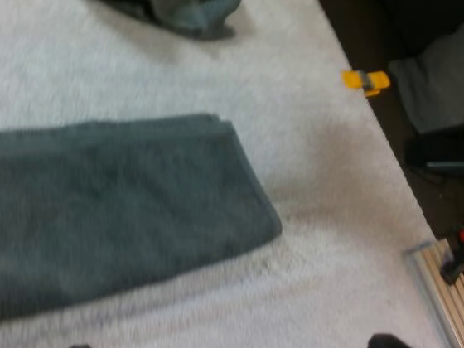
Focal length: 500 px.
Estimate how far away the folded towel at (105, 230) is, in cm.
32.8
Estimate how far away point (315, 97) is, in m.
0.513
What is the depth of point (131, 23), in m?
0.389
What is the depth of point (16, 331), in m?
0.268
